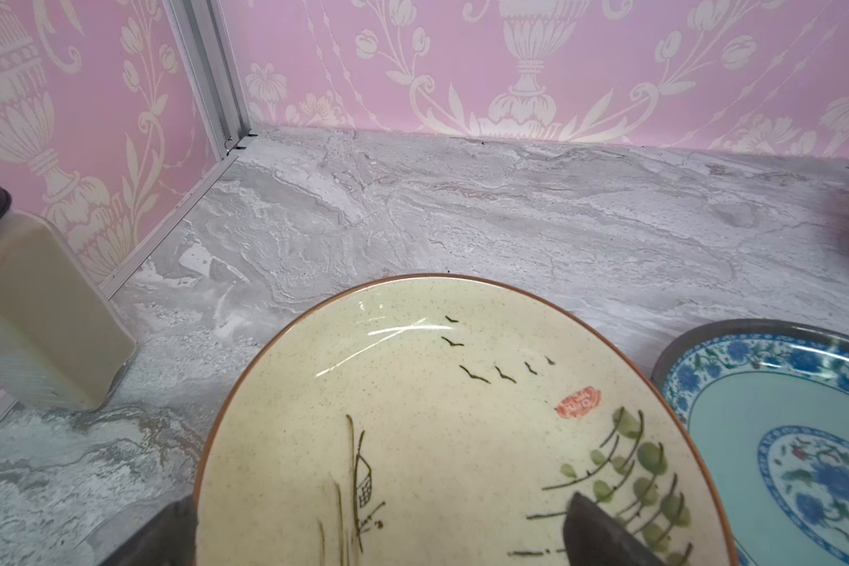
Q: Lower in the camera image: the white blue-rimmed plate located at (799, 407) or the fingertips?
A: In the camera image, the fingertips appear lower than the white blue-rimmed plate located at (799, 407).
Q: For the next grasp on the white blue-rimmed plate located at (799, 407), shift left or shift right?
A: Measured against the claw, the white blue-rimmed plate located at (799, 407) lies right.
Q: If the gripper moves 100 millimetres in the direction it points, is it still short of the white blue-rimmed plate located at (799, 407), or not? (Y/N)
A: N
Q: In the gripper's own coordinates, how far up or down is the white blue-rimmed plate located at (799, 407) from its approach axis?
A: In the gripper's own frame, the vertical correction needed to align with the white blue-rimmed plate located at (799, 407) is 31 millimetres down.
